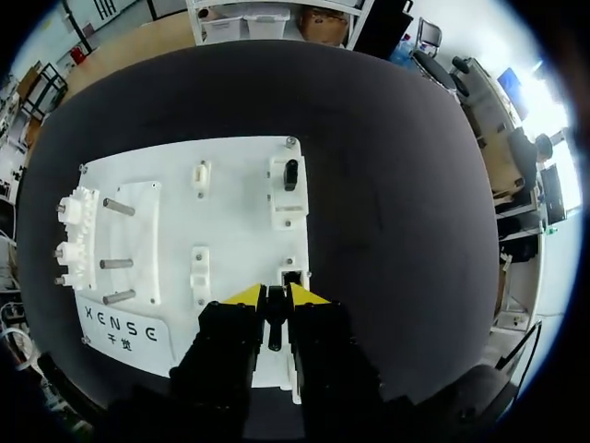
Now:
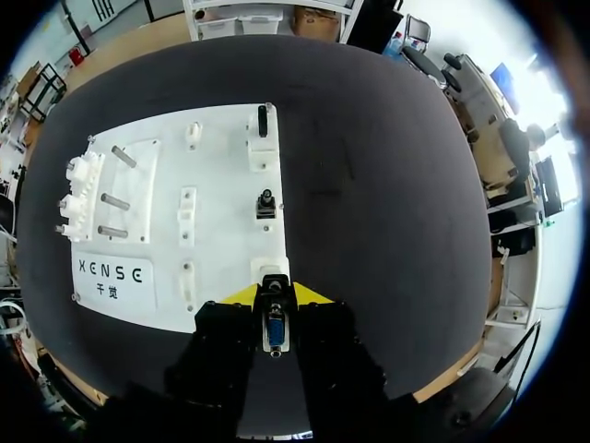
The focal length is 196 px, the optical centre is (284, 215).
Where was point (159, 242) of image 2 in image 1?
[171, 303]
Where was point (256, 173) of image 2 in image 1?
[280, 232]
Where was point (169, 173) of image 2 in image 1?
[175, 227]
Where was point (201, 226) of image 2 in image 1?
[218, 292]
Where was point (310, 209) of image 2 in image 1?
[337, 269]
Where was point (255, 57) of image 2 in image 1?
[270, 72]
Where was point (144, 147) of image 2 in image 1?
[142, 190]
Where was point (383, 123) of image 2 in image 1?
[412, 157]
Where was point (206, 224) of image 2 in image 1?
[225, 290]
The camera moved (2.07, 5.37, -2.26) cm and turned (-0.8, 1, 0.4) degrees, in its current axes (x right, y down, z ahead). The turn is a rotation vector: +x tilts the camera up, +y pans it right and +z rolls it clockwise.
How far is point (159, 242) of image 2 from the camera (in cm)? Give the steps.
Same point in image 1: (171, 303)
Lens distortion: too large to triangulate
Depth ~ 16.6 cm
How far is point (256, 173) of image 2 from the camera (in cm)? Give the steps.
Same point in image 1: (280, 232)
Lens distortion: small
Without the rotation = (280, 232) rotated by (0.8, -1, -0.4) degrees = (277, 229)
Shift in y = 229 - 173 = 56 px
Pixels from centre = 229 - 215 = 14 px
Depth = (focal length * move down - pixels from centre * move ahead) / shift = (196 * 5.37 - 14 * (-2.26)) / 56 = (1052.52 - (-31.64)) / 56 = 1084.16 / 56 = 19.4 cm
